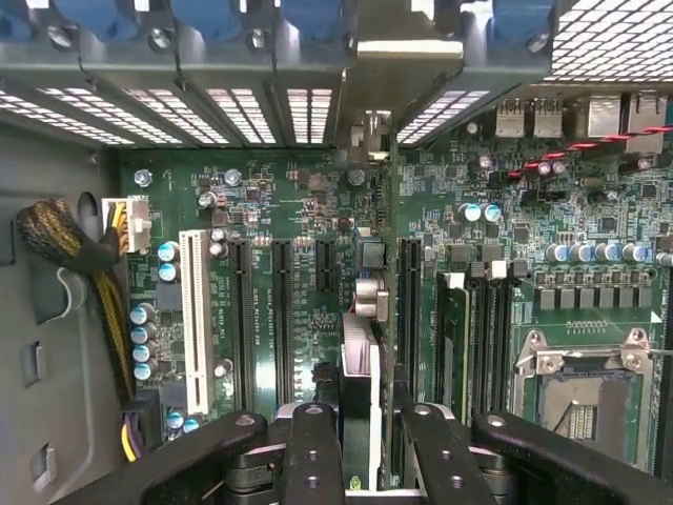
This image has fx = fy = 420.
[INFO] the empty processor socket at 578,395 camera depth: 21.6 centimetres
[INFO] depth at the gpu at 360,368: 12.3 centimetres
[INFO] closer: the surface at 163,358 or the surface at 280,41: the surface at 280,41
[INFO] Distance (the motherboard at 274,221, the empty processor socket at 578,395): 18.2 centimetres
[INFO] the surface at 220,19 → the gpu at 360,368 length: 9.5 centimetres
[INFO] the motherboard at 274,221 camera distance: 20.0 centimetres
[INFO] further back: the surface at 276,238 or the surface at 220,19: the surface at 276,238
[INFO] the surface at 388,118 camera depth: 12.7 centimetres
